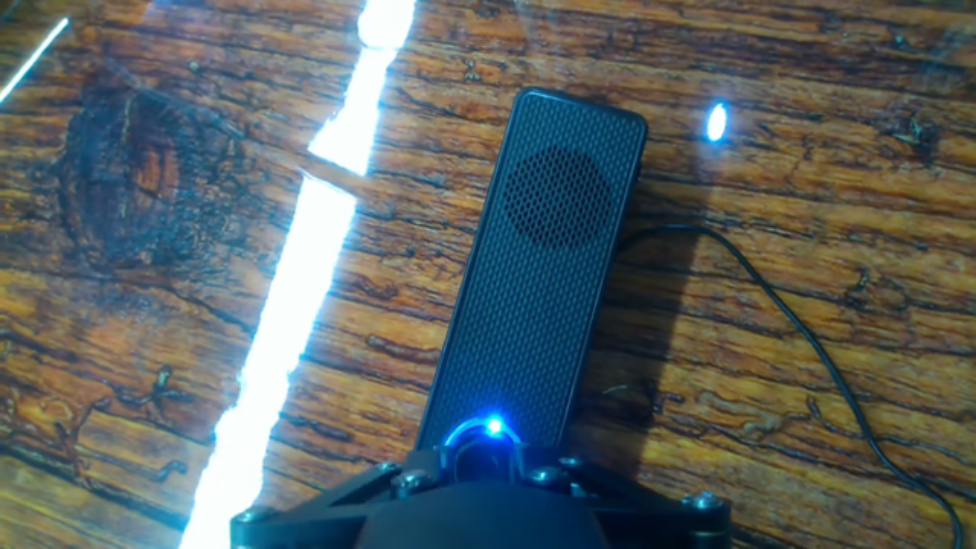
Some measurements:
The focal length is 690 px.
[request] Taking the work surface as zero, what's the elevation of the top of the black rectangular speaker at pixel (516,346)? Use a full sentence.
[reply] Measured up from the work surface, the highest point of the black rectangular speaker at pixel (516,346) is at 6.3 centimetres.
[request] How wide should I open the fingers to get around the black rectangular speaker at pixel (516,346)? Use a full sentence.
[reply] The real width of the black rectangular speaker at pixel (516,346) is roughly 5.7 centimetres.
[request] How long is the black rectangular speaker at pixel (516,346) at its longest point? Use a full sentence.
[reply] The maximum extent of the black rectangular speaker at pixel (516,346) is roughly 13.7 centimetres.
